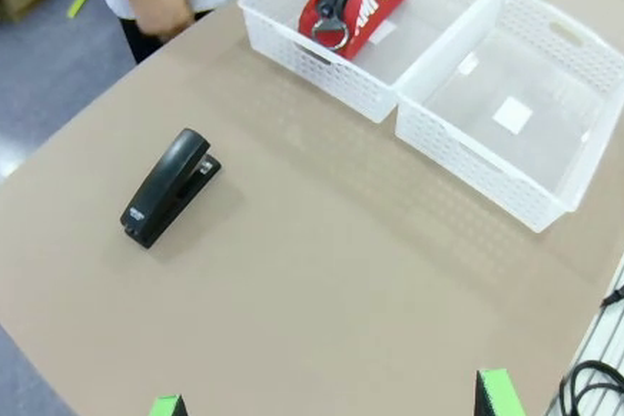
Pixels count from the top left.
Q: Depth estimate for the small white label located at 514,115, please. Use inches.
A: 22.6 in.
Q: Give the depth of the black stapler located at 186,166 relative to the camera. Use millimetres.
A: 488 mm.
